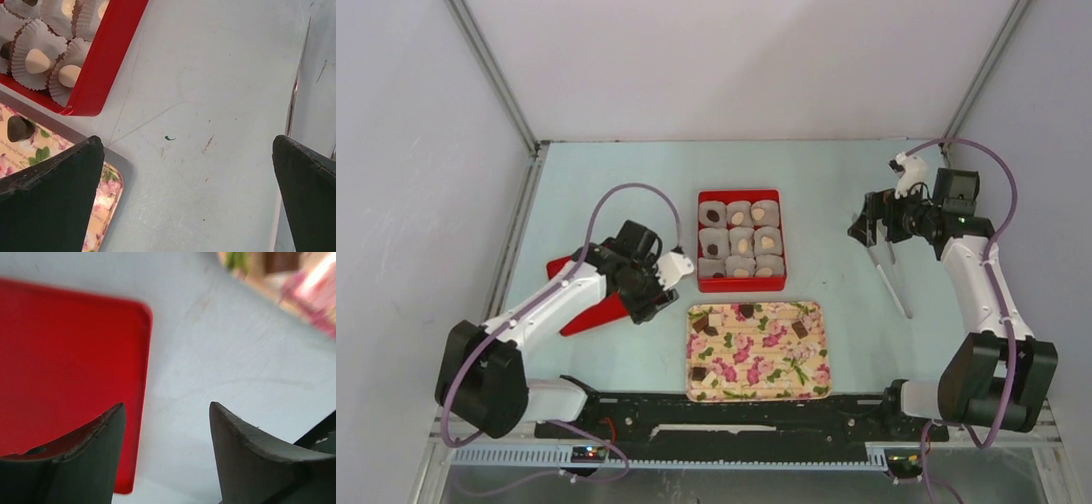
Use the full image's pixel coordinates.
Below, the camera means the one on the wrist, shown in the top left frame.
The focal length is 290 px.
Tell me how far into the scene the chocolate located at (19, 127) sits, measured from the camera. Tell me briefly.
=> From the lens, the chocolate located at (19, 127) is about 0.360 m away.
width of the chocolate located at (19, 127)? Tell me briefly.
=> A grasp on the chocolate located at (19, 127) requires a jaw opening of about 0.033 m.
